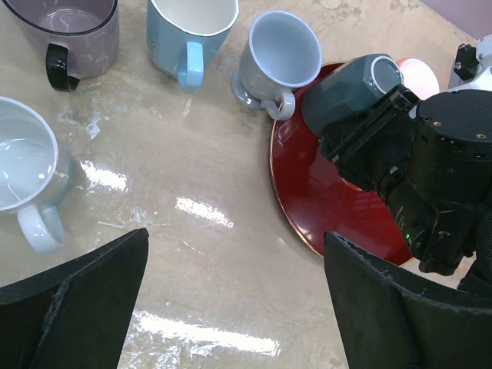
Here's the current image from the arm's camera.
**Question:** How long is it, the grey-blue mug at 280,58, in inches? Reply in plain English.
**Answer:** Somewhere around 4.5 inches.

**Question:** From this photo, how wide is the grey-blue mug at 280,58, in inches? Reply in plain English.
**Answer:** 3.1 inches wide.

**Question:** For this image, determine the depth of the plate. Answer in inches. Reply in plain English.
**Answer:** Looks like 16.2 inches.

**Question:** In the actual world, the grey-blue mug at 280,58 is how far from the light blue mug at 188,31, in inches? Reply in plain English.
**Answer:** Approximately 4.9 inches.

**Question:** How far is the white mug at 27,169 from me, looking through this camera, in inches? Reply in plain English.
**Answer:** I'd say 11.6 inches.

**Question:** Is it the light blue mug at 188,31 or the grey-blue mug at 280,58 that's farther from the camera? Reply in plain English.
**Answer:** My answer is the grey-blue mug.

